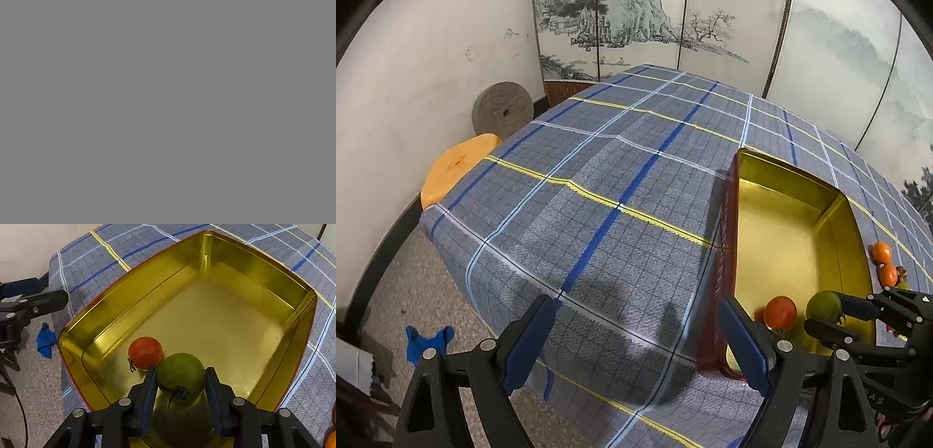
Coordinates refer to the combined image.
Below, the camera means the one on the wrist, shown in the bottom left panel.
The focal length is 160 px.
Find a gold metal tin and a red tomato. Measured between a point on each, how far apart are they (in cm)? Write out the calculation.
Gold metal tin: at (298, 300), depth: about 16.0 cm
Red tomato: at (145, 353), depth: about 13.3 cm
Offset across the image: about 19.1 cm
Depth offset = 16.0 - 13.3 = 2.7 cm
Distance = sqrt(offset across the image^2 + depth offset^2) = sqrt(19.1^2 + 2.7^2) = 19.3 cm
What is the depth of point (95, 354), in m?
0.161
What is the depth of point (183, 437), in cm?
11.9
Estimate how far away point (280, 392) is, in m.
0.094
